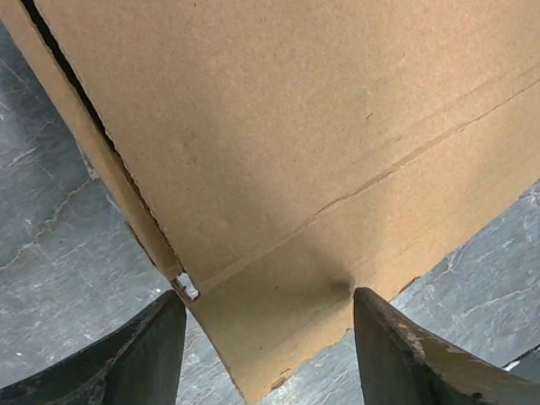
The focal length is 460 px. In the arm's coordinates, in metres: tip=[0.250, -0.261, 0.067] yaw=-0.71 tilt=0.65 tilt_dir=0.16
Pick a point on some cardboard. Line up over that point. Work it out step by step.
Cardboard: at (302, 126)
Spot straight below the gripper: (263, 297)
Gap right in the picture ≈ 0.007 m
Gap up in the picture ≈ 0.055 m
Picture right, in the arm's axes = (cos(yaw), sin(yaw)) = (cos(-0.71), sin(-0.71)) = (0.758, -0.652)
Picture up, in the arm's axes = (-sin(yaw), cos(yaw)) = (0.652, 0.758)
Move = gap right × picture right + gap up × picture up = 0.007 × (0.758, -0.652) + 0.055 × (0.652, 0.758) = (0.041, 0.037) m
Goal = tip + move = (0.250, -0.261) + (0.041, 0.037) = (0.291, -0.224) m
Length of the move = √(0.041² + 0.037²) = 0.055 m
Lined up to begin with (within 0.02 m)? 0.055 ≥ 0.02, so no
